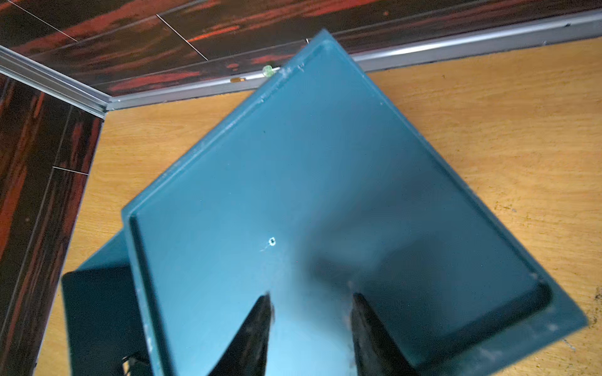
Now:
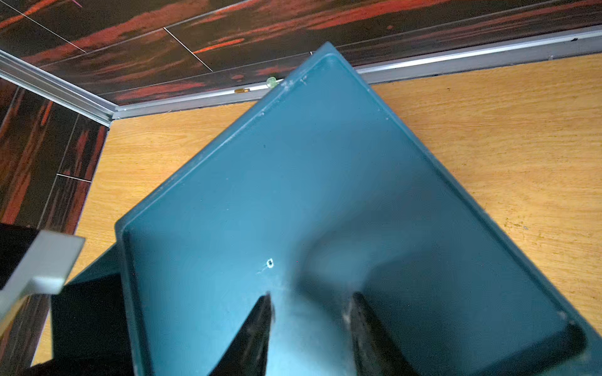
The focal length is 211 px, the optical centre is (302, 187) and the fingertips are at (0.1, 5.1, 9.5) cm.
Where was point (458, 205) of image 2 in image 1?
[451, 189]
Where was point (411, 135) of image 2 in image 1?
[407, 122]
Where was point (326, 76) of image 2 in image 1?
[323, 63]
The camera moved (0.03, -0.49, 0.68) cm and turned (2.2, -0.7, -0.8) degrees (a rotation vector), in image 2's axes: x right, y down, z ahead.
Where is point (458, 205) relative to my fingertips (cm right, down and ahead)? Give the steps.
In image 1: (451, 189)
Lens distortion: small, but non-square pixels can throw off triangulation
Estimated depth ≈ 9.3 cm
Right of the camera = (x − centre x) × depth ÷ focal length = (458 − 302) × 9.3 ÷ 211 = 6.9 cm
Down from the camera = (y − centre y) × depth ÷ focal length = (205 − 187) × 9.3 ÷ 211 = 0.8 cm
Offset = (right, down, depth) − fingertips = (6.9, 0.8, 9.3) − (0.1, 5.1, 9.5) = (6.8, -4.3, -0.2) cm
Would the fingertips close on that exact spot? no
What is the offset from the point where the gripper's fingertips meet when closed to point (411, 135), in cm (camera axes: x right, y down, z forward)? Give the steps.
In image 1: (407, 122)
Lens distortion: small
Without the rotation = (407, 122) rotated by (-2.2, 0.7, 0.8) degrees = (410, 132)
Disparity in y = 132 − 135 = -3 px, too small to triangulate
Estimated depth ≈ 10.4 cm
Right of the camera ≈ 5.4 cm
Down from the camera ≈ -2.4 cm
Offset = (right, down, depth) − fingertips = (5.4, -2.4, 10.4) − (0.1, 5.1, 9.5) = (5.3, -7.5, 0.9) cm
Would the fingertips close on that exact spot? no
